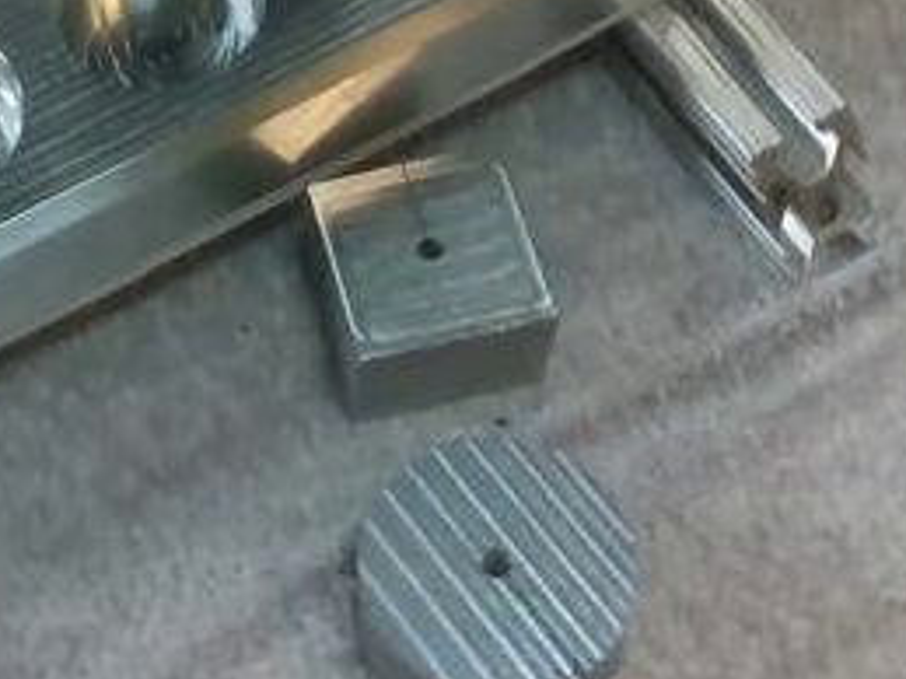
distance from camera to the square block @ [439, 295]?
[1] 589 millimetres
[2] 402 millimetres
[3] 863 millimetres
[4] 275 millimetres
2
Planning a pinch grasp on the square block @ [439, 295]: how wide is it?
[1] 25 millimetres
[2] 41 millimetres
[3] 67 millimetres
2
